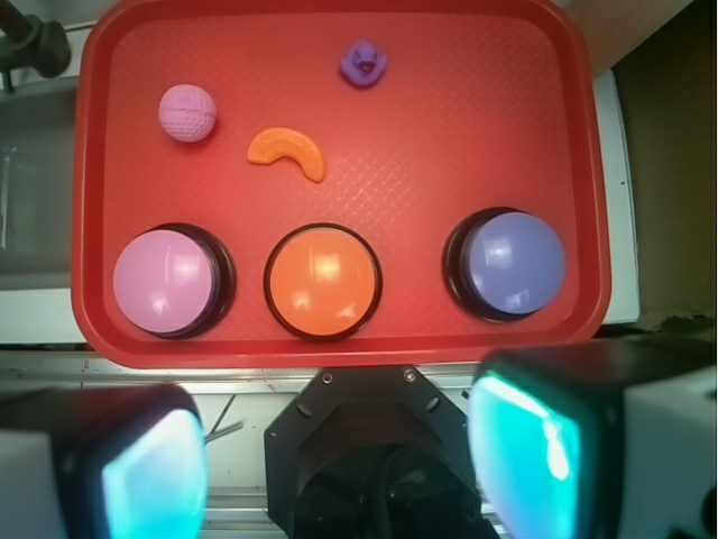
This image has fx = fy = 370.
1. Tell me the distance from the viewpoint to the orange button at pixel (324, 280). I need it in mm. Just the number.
245
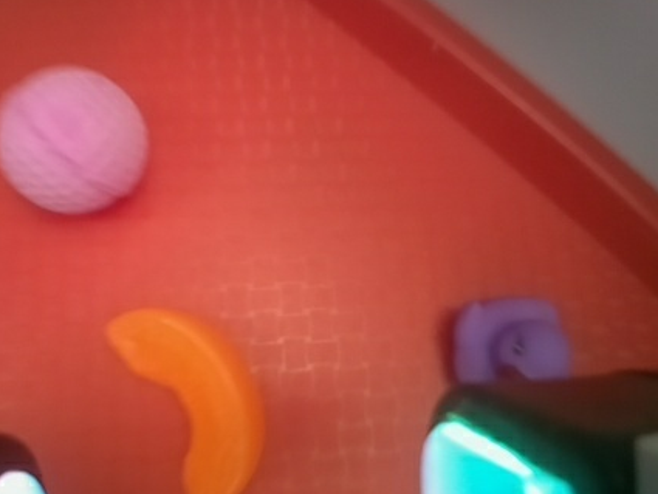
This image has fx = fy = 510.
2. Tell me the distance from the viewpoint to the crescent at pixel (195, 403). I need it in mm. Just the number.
129
